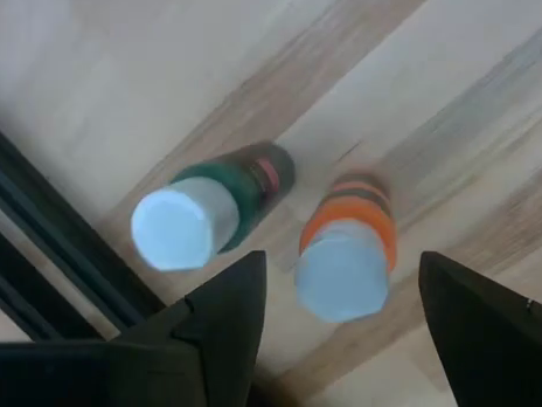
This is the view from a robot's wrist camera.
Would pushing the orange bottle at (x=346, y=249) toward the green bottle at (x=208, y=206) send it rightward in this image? no
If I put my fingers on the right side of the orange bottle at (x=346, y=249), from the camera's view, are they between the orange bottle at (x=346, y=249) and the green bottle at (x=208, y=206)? no
